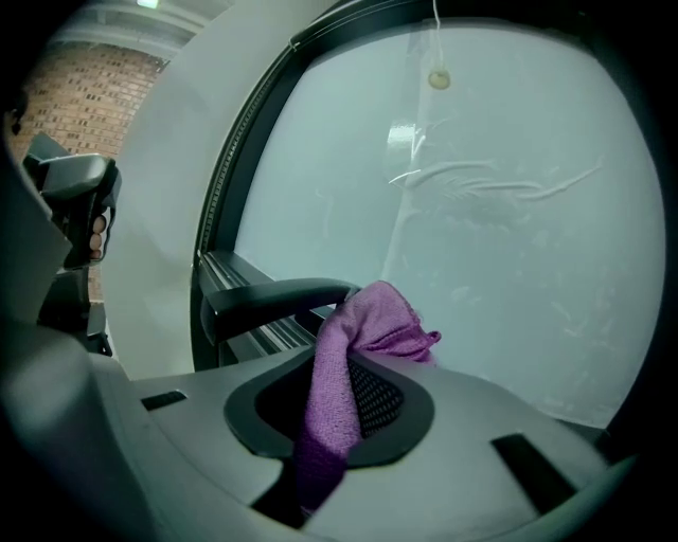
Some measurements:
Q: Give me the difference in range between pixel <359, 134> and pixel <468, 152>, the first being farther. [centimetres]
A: 7.4 cm
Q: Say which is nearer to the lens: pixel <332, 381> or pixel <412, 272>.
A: pixel <332, 381>
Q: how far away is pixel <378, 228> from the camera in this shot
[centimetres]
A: 17.1 cm
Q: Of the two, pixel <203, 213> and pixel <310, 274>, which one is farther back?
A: pixel <203, 213>
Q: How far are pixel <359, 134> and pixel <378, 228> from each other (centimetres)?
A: 14.9 cm
